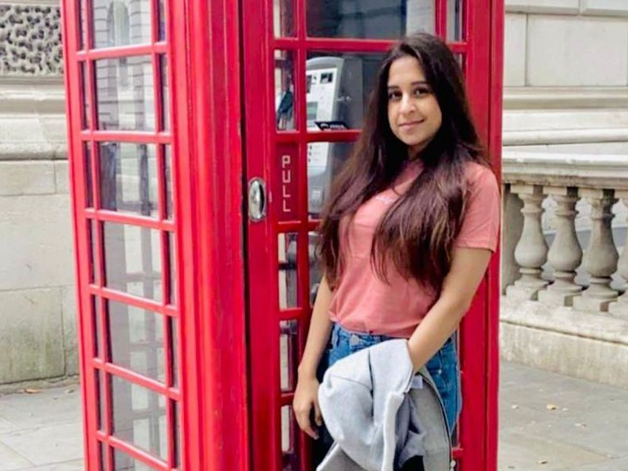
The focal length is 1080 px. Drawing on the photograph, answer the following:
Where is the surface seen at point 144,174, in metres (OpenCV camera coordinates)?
(-0.49, -0.18, 3.12)

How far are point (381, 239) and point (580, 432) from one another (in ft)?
9.35

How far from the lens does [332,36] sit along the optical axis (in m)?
3.01

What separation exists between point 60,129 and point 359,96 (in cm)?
359

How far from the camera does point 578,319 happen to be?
606cm

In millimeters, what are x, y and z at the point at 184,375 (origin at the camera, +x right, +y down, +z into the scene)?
(-359, 389, 3001)

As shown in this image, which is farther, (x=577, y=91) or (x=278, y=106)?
(x=577, y=91)

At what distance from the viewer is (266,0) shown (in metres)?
2.81

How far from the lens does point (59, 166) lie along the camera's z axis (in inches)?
244

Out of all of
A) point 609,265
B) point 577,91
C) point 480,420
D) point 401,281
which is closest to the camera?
point 401,281

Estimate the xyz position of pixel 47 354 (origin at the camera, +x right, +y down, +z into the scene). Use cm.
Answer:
(-153, 68, 622)

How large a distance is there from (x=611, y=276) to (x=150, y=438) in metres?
3.64

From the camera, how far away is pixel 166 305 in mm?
3055

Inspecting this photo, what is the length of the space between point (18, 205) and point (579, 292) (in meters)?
3.26

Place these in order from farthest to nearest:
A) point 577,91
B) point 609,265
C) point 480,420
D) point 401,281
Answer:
point 577,91
point 609,265
point 480,420
point 401,281

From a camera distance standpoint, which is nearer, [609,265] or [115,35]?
[115,35]

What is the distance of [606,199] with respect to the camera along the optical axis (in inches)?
236

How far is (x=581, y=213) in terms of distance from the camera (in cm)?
852

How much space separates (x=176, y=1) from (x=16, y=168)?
3.52m

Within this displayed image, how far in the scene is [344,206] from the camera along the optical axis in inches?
111

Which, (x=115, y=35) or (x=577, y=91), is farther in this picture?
(x=577, y=91)

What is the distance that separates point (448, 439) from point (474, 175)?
0.71 m

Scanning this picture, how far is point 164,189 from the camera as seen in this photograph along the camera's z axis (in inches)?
118
